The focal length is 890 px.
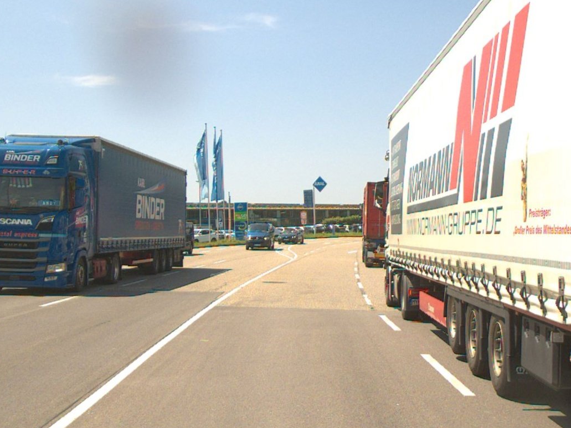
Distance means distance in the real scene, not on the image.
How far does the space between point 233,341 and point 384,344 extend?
7.15 feet

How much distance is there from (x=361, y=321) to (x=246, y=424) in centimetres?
910

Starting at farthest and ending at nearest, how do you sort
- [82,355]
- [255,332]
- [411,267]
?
1. [411,267]
2. [255,332]
3. [82,355]

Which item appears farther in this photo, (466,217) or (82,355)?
(82,355)

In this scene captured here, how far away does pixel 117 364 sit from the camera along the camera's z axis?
10.7 meters

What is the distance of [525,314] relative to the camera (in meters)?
7.80

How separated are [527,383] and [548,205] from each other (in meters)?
1.66

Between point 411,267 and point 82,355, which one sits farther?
point 411,267

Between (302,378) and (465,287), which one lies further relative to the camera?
(465,287)

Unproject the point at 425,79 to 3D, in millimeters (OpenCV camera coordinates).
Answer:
(2131, -1955, 13626)

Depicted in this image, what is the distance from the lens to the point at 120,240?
88.9 ft

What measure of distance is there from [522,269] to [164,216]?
26951 mm

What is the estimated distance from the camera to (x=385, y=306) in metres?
20.3

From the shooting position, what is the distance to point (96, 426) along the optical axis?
716 centimetres

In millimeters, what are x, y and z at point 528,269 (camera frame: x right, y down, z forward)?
(1988, 435, 7286)

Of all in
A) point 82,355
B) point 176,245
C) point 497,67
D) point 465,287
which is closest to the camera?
point 497,67

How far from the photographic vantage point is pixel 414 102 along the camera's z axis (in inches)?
593

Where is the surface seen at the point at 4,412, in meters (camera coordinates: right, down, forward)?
(-2.41, 1.62, 7.68)

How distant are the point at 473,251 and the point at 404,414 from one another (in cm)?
252

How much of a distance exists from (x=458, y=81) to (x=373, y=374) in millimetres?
3543

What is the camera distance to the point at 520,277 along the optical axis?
7649 millimetres

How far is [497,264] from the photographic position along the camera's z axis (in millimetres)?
8449

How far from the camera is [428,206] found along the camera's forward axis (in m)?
12.9
